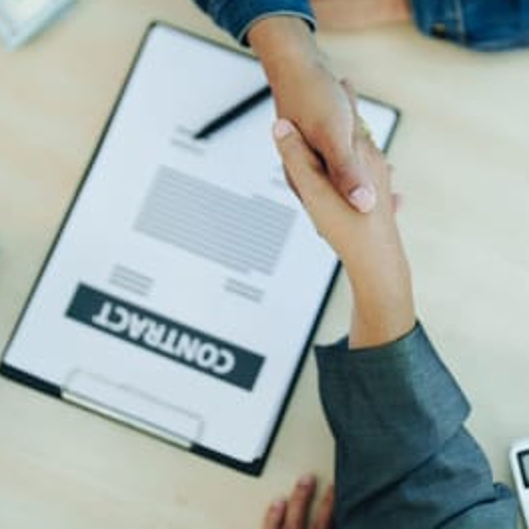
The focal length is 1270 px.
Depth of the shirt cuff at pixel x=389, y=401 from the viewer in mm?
Around 928mm

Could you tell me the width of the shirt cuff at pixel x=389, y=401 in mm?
Around 110mm

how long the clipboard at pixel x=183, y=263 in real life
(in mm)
Around 317mm

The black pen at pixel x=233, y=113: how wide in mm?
Around 10mm

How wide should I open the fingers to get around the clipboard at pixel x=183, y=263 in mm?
Around 226mm

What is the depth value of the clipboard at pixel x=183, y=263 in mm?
Around 1021mm

